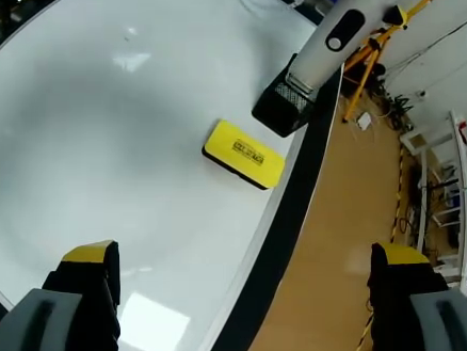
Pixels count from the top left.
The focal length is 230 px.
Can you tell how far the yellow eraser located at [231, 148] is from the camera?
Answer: 11.5 in
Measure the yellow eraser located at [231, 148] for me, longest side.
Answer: 4.2 in
